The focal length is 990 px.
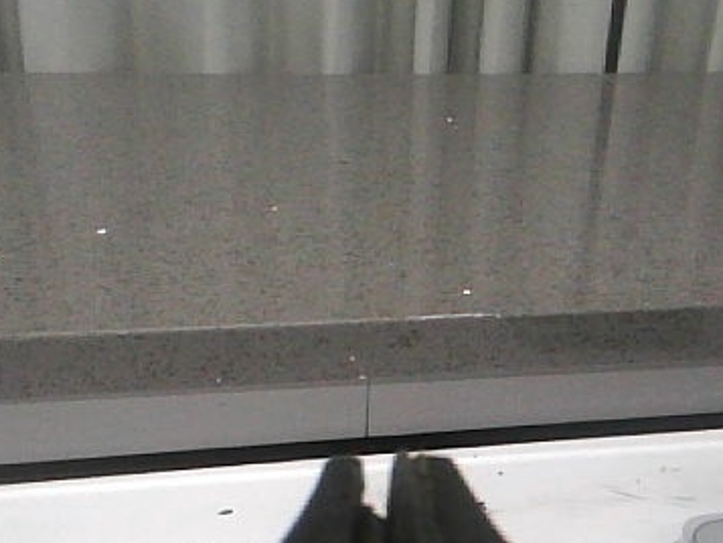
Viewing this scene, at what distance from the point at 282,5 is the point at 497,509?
29.64 inches

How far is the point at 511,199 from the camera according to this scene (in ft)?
2.54

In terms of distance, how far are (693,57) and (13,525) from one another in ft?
3.25

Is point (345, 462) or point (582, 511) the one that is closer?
point (345, 462)

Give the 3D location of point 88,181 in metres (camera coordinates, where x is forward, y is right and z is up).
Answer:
(0.792, -0.214, 0.070)

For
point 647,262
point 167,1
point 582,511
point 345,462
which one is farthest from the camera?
point 167,1

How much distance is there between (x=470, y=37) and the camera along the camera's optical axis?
1195mm

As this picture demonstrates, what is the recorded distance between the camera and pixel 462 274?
0.64m

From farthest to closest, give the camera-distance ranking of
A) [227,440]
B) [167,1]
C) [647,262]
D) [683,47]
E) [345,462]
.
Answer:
[683,47] > [167,1] > [647,262] > [227,440] > [345,462]

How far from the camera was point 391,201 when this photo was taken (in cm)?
76.3

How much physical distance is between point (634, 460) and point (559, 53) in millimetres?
699

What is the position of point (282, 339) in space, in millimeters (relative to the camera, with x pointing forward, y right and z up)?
(573, -46, -39)

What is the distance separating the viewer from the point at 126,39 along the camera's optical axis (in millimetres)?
1145

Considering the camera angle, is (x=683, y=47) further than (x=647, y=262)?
Yes

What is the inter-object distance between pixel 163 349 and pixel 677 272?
33.3cm

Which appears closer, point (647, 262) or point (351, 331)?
point (351, 331)

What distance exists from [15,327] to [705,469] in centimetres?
41.8

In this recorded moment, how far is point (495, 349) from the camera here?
0.60 metres

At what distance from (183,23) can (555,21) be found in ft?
1.42

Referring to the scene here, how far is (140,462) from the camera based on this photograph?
0.60m

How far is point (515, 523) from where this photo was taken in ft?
1.82

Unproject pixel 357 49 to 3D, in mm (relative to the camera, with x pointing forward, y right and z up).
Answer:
(1161, -4, 257)

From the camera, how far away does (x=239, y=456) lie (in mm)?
608
